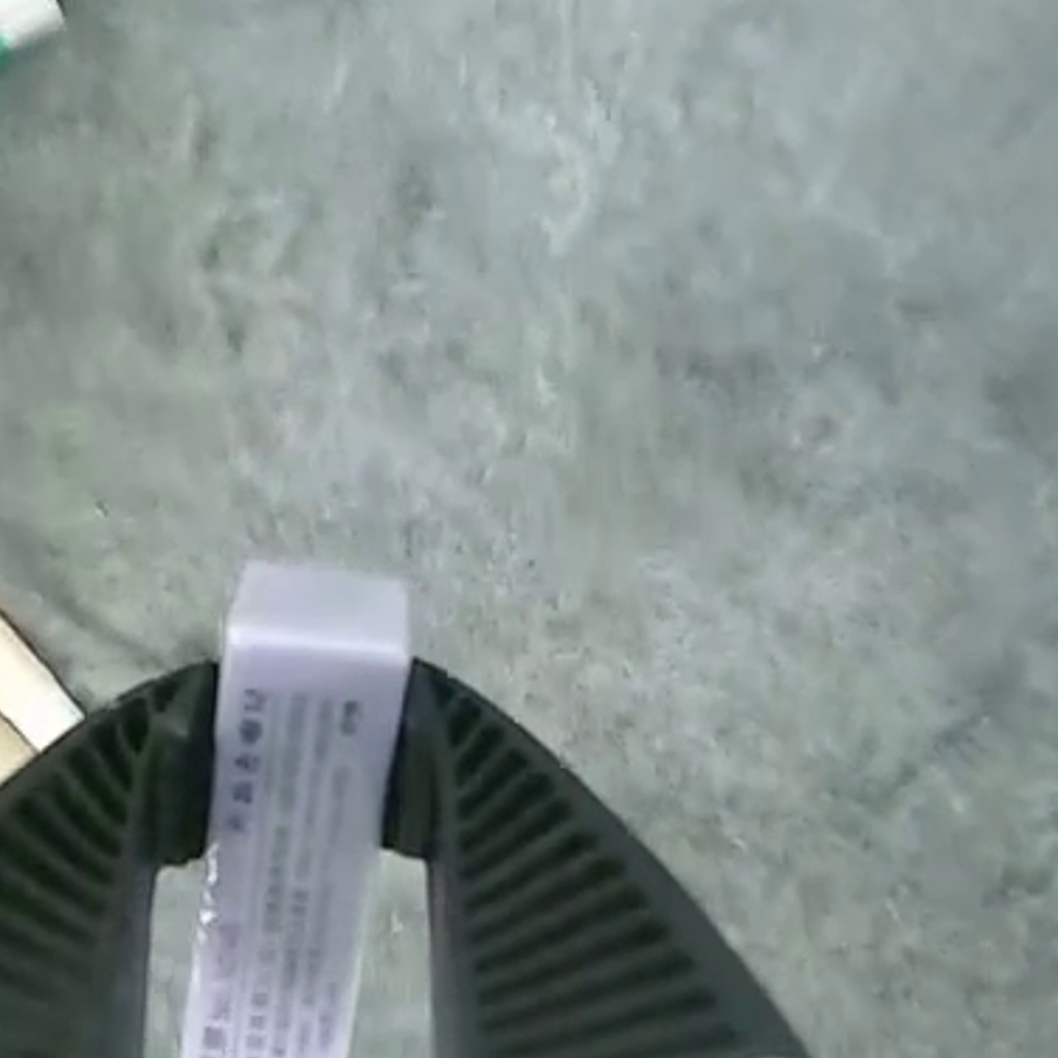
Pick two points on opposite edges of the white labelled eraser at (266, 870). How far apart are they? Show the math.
Real span ≈ 1.6 cm
Edges: (206, 864), (368, 882)
Apparent span = sqrt((368 - 206)^2 + (882 - 864)^2) = 163 px
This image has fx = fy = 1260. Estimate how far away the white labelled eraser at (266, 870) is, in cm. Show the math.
Depth = focal length * real span / apparent span = 1260 * 1.6 / 163 = 12.4 cm
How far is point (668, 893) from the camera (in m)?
0.097
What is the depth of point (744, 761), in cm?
25.4
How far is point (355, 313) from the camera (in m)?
0.254
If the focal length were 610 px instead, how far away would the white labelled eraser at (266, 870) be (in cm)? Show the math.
Depth = focal length * real span / apparent span = 610 * 1.6 / 163 = 6.0 cm
